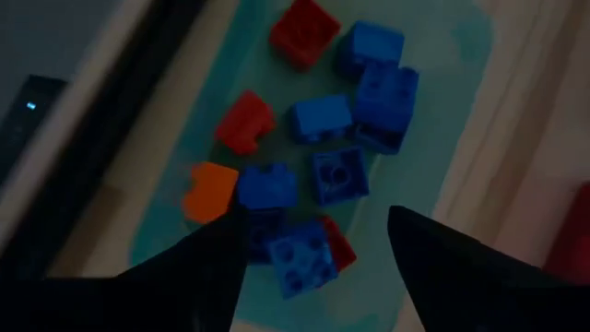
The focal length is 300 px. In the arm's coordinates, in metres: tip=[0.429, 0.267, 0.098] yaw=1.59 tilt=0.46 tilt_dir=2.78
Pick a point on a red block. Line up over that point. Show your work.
Red block: pixel (304, 32)
Where the gripper would land: (288, 207)
Gap right in the image ≈ 0.005 m
Gap up in the image ≈ 0.104 m
Image right, in the arm's axes = (cos(yaw), sin(yaw)) = (cos(1.59), sin(1.59)) = (-0.019, 1.000)
Image up, in the arm's axes = (-sin(yaw), cos(yaw)) = (-1.000, -0.019)
Move = gap right · image right + gap up · image up = 0.005 · (-0.019, 1.000) + 0.104 · (-1.000, -0.019) = (-0.104, 0.003) m
Goal = tip + move = (0.429, 0.267) + (-0.104, 0.003) = (0.325, 0.270) m
Distance to move = √((-0.104)² + 0.003²) = 0.104 m
Lined up already (within 0.02 m)? 0.104 ≥ 0.02, so no
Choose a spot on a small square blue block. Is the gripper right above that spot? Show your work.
Small square blue block: pixel (301, 259)
Where the gripper would land: (288, 207)
Gap right in the image ≈ 0.001 m
Gap up in the image ≈ -0.025 m
Image right, in the arm's axes = (cos(yaw), sin(yaw)) = (cos(1.59), sin(1.59)) = (-0.019, 1.000)
Image up, in the arm's axes = (-sin(yaw), cos(yaw)) = (-1.000, -0.019)
Move = gap right · image right + gap up · image up = 0.001 · (-0.019, 1.000) + (-0.025) · (-1.000, -0.019) = (0.025, 0.001) m
Goal = tip + move = (0.429, 0.267) + (0.025, 0.001) = (0.454, 0.268) m
Distance to move = √(0.025² + 0.001²) = 0.025 m
Lined up (within 0.02 m)? 0.025 ≥ 0.02, so no
